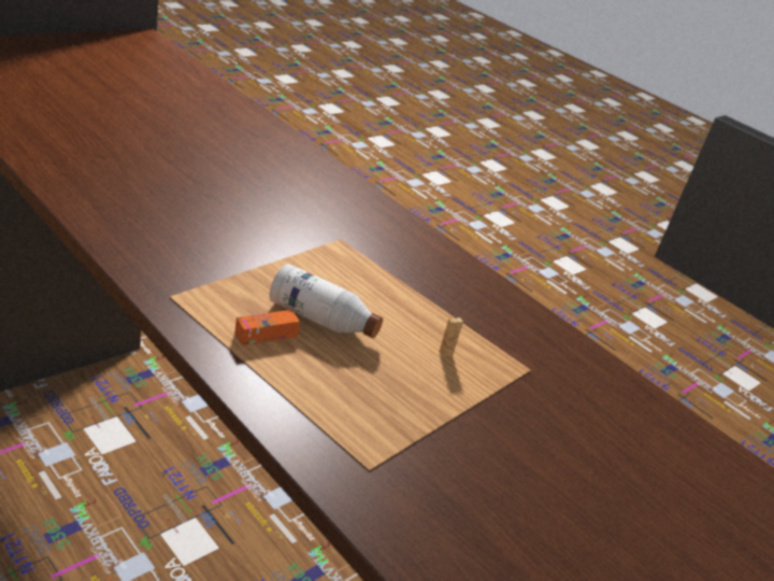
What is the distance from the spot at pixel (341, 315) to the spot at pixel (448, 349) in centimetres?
14.7 centimeters
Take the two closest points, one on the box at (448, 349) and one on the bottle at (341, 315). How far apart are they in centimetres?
8.0 centimeters
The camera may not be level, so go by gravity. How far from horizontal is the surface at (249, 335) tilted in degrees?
89°
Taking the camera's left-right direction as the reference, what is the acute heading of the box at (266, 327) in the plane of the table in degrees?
29°
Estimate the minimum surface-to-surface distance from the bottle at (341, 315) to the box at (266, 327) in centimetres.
1.1 centimeters
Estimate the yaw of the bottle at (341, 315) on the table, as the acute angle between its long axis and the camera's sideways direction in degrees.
27°
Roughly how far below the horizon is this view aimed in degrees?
33°
